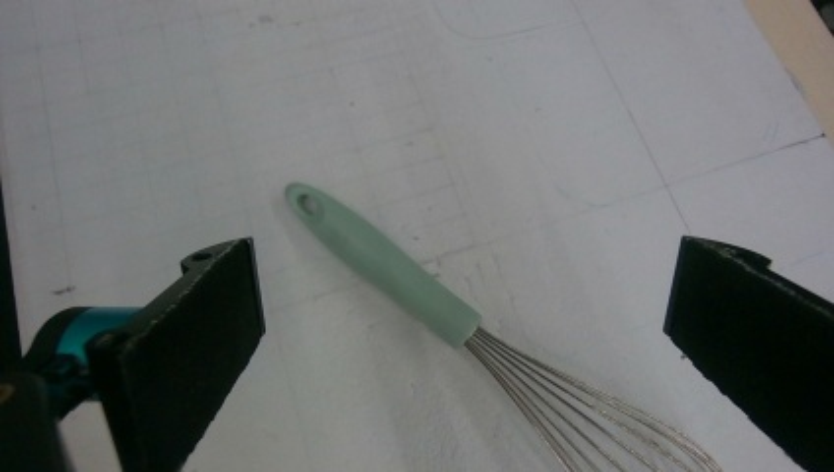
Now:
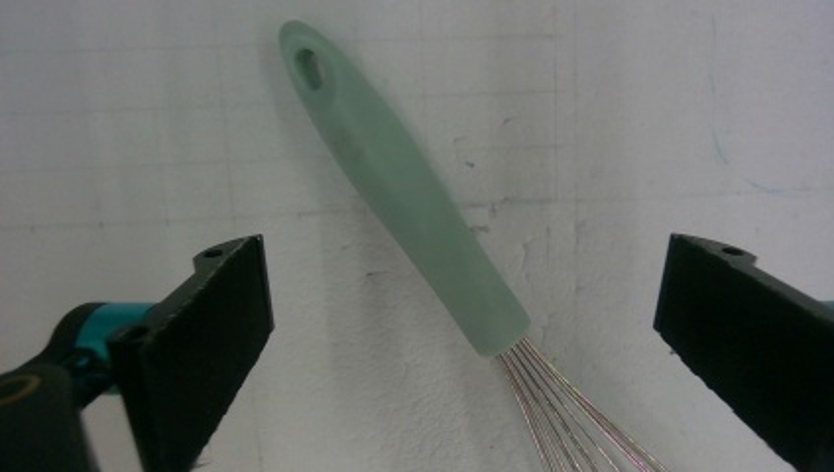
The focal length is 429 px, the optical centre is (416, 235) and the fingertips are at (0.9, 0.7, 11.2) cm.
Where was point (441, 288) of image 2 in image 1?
[418, 312]
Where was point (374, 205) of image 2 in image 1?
[361, 270]
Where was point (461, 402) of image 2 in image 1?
[460, 404]
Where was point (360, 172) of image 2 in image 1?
[349, 252]
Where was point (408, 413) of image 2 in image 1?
[424, 426]
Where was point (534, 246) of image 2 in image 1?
[472, 278]
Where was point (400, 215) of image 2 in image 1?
[379, 272]
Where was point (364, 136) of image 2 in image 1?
[347, 231]
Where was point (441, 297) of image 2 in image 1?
[417, 317]
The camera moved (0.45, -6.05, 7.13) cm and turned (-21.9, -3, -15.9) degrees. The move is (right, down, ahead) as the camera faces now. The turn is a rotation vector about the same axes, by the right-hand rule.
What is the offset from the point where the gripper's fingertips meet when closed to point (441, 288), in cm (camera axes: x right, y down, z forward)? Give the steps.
Match in image 1: (418, 312)
Lens distortion: small
Without the rotation = (418, 312) rotated by (21.9, 3, 15.9) degrees = (442, 149)
Disparity in y = 149 - 288 = -139 px
Pixels from centre = 149 - 235 = -86 px
Depth = (focal length * move down - pixels from centre * move ahead) / disparity = (429 * (-6.05) - (-86) * 7.13) / (-139) = (-2595.45 - (-613.18)) / (-139) = -1982.27 / (-139) = 14.3 cm
Right of the camera = (x - centre x) * depth / focal length = (441 - 416) * 14.3 / 429 = 0.8 cm
Down from the camera = (y - centre y) * depth / focal length = (288 - 235) * 14.3 / 429 = 1.8 cm
Offset = (right, down, depth) - fingertips = (0.8, 1.8, 14.3) - (0.9, 0.7, 11.2) = (-0.1, 1.1, 3.1) cm
Is that point where the fingertips would close? no
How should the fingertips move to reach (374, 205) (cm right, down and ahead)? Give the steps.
Match in image 1: (361, 270)
Lens distortion: small
Without the rotation = (361, 270) rotated by (21.9, 3, 15.9) degrees = (397, 90)
Disparity in y = 90 - 205 = -115 px
Pixels from centre = 90 - 235 = -145 px
Depth = (focal length * move down - pixels from centre * move ahead) / disparity = (429 * (-6.05) - (-145) * 7.13) / (-115) = (-2595.45 - (-1033.85)) / (-115) = -1561.6 / (-115) = 13.6 cm
Right of the camera = (x - centre x) * depth / focal length = (374 - 416) * 13.6 / 429 = -1.3 cm
Down from the camera = (y - centre y) * depth / focal length = (205 - 235) * 13.6 / 429 = -1.0 cm
Offset = (right, down, depth) - fingertips = (-1.3, -1.0, 13.6) - (0.9, 0.7, 11.2) = (-2.2, -1.7, 2.4) cm
Is that point where the fingertips would close? no
